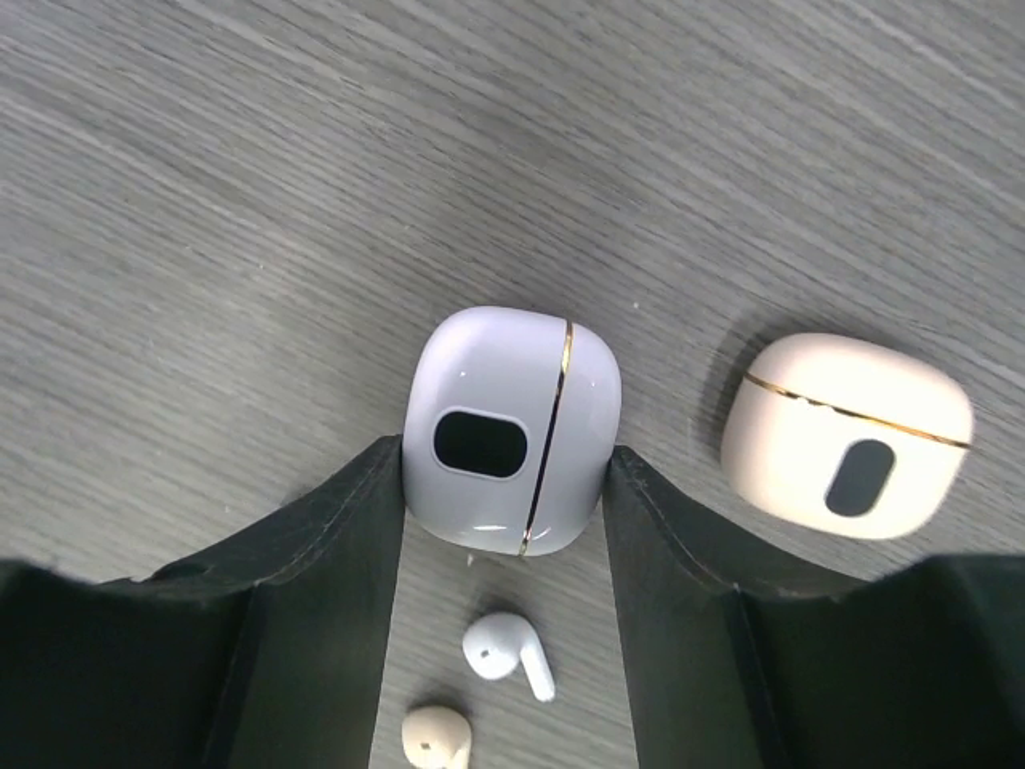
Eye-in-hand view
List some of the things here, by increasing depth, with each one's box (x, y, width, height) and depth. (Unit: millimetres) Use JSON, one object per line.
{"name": "white wireless earbud", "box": [463, 614, 93, 88], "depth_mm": 161}
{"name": "white wireless earbud", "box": [402, 707, 70, 62], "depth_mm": 166}

